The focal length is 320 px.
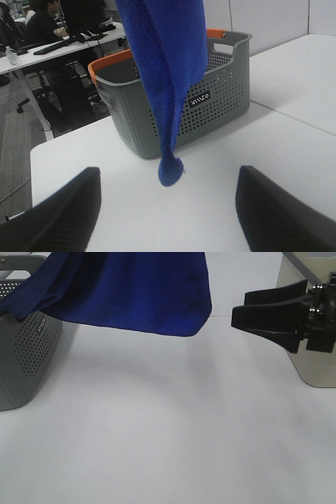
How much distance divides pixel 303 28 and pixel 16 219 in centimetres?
109.2

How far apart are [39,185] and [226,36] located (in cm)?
48.2

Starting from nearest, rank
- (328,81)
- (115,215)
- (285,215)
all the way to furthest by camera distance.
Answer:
1. (285,215)
2. (115,215)
3. (328,81)

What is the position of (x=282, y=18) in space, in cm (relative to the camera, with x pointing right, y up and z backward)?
(36.0, 34.1, -99.5)

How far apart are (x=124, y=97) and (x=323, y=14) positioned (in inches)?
29.02

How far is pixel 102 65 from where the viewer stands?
2.405 feet

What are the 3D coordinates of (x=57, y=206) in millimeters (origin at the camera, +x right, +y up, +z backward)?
(-30, -21, -87)

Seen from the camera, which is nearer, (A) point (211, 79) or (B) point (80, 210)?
(B) point (80, 210)

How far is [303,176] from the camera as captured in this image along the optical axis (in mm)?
479

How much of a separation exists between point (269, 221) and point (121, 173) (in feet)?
1.650

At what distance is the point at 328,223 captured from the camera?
3.08 inches

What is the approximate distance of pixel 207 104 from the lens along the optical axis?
0.603m

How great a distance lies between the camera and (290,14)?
3.238ft

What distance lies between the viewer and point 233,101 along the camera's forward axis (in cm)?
63.1

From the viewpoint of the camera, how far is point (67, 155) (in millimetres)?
669

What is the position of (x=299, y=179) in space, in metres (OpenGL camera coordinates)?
(0.199, -0.077, -0.476)

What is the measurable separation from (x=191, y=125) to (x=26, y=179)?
5.372 feet

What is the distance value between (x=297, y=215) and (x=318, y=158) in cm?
46.8

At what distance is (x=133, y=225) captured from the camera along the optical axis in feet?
1.545

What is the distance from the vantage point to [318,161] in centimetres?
49.8

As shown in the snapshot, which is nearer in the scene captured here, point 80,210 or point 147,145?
point 80,210

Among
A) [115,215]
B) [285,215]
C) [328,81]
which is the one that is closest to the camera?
[285,215]
